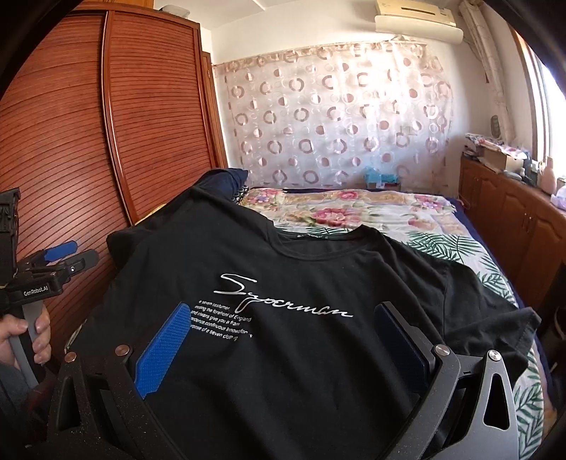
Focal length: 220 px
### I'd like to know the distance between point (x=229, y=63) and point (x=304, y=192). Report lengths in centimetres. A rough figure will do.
174 centimetres

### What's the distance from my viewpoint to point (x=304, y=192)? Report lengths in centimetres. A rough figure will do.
146 centimetres

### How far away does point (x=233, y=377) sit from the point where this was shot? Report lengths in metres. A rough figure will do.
0.17 metres

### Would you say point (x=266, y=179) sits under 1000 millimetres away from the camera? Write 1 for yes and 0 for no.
0

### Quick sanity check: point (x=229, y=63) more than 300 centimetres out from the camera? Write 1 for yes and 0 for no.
0

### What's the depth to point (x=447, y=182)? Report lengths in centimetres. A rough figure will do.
152 centimetres

